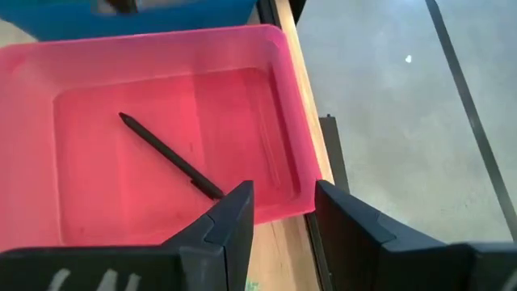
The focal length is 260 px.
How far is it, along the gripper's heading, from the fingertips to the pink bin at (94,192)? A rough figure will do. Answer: 0.13 meters
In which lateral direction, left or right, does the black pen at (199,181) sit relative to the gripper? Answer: left
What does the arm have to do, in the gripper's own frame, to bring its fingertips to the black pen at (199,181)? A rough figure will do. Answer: left by 0.08 meters, down by 0.08 meters and forward by 0.15 meters
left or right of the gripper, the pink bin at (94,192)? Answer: left
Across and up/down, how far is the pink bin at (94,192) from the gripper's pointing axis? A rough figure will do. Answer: left by 0.18 meters and down by 0.08 meters
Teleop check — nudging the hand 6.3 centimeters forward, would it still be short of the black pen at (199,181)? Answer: yep
